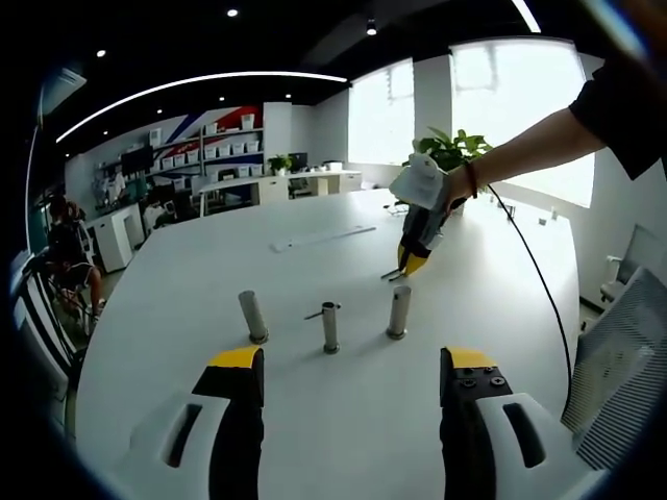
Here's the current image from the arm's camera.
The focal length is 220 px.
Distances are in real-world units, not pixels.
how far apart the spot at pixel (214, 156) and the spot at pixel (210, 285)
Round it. About 4.9m
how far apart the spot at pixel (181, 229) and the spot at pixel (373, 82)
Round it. About 4.2m
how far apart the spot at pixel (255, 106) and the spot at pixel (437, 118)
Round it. About 4.3m
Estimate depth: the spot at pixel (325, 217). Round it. About 0.8m
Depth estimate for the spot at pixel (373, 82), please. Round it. About 3.2m
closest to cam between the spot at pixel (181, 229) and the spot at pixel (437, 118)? The spot at pixel (181, 229)
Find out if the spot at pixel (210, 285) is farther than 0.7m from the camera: No
